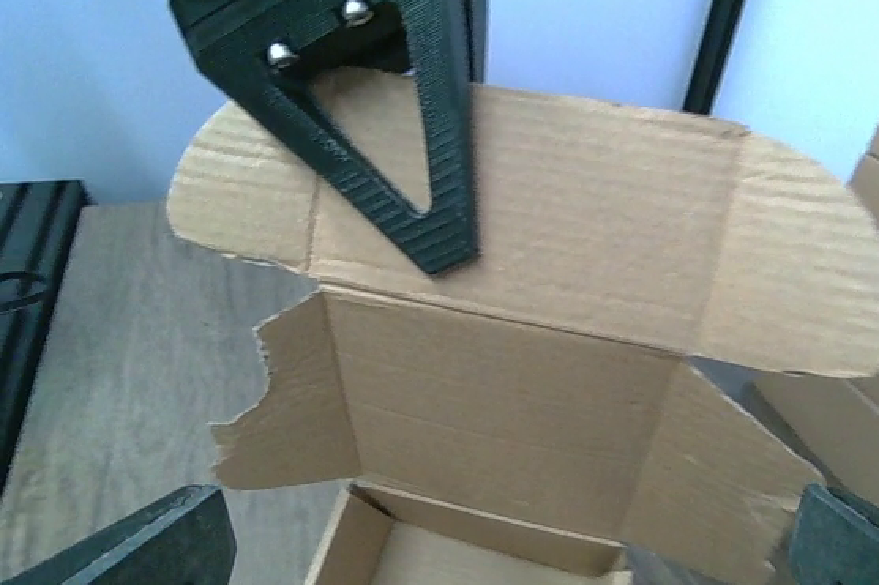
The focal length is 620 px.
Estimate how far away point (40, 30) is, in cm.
52.8
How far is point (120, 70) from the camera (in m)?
0.566
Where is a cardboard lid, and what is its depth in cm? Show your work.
Location: (668, 231)
Endpoints: (522, 322), (564, 97)
Size in pixels = √((564 − 522)² + (322 − 97)²) = 229 px
Physical size ≈ 5.7 cm
Distance = focal length × physical size / size in pixels = 620 × 5.7 / 229 = 15.4 cm
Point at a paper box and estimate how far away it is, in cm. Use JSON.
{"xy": [513, 410], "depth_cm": 18.2}
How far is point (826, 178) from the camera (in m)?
0.140
